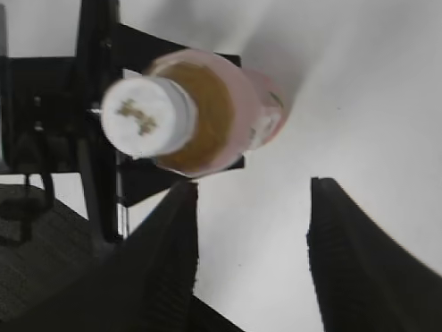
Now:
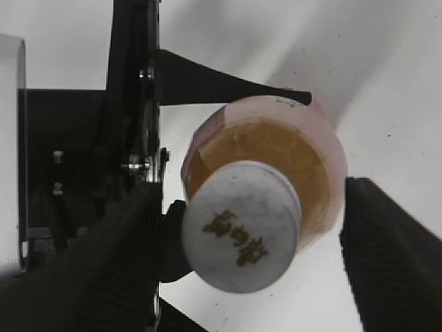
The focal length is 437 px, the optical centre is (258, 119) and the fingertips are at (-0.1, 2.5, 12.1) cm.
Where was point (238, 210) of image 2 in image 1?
[136, 97]
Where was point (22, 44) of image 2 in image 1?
[1, 7]
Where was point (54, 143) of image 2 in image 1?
[35, 92]
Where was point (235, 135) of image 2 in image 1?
[161, 69]
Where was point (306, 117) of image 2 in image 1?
[215, 60]
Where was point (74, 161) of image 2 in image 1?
[49, 103]
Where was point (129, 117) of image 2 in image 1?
[93, 77]
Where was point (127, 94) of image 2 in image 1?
[90, 58]
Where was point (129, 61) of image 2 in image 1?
[94, 34]
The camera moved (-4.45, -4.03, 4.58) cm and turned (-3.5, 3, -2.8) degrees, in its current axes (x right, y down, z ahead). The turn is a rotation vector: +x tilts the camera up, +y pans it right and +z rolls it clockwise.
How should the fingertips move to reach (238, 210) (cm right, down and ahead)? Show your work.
Same point in image 1: (136, 97)
Lens distortion: small
With the camera's turn undone = (136, 97) rotated by (3.5, -3, 2.8) degrees = (112, 63)
Shift in y = 63 - 210 = -147 px
Pixels from centre = 63 - 119 = -56 px
Depth = (focal length × move down - pixels from centre × move ahead) / shift = (437 × (-4.03) - (-56) × 4.58) / (-147) = (-1761.11 - (-256.48)) / (-147) = -1504.63 / (-147) = 10.2 cm
Right of the camera = (x - centre x) × depth / focal length = (238 - 258) × 10.2 / 437 = -0.5 cm
Down from the camera = (y - centre y) × depth / focal length = (210 - 119) × 10.2 / 437 = 2.1 cm
Offset = (right, down, depth) - fingertips = (-0.5, 2.1, 10.2) - (-0.1, 2.5, 12.1) = (-0.4, -0.4, -1.9) cm
If I closed now, would that point be between the fingertips? maybe
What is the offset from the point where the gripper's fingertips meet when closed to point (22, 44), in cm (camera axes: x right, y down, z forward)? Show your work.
Same point in image 1: (1, 7)
Lens distortion: small
With the camera's turn undone = (1, 7) rotated by (3.5, -3, 2.8) degrees = (-29, -40)
Shift in y = -40 - 44 = -84 px
Pixels from centre = -40 - 119 = -159 px
Depth = (focal length × move down - pixels from centre × move ahead) / shift = (437 × (-4.03) - (-159) × 4.58) / (-84) = (-1761.11 - (-728.22)) / (-84) = -1032.89 / (-84) = 12.3 cm
Right of the camera = (x - centre x) × depth / focal length = (22 - 258) × 12.3 / 437 = -6.6 cm
Down from the camera = (y - centre y) × depth / focal length = (44 - 119) × 12.3 / 437 = -2.1 cm
Offset = (right, down, depth) - fingertips = (-6.6, -2.1, 12.3) - (-0.1, 2.5, 12.1) = (-6.5, -4.6, 0.2) cm
If I closed now, would that point be between the fingertips? no
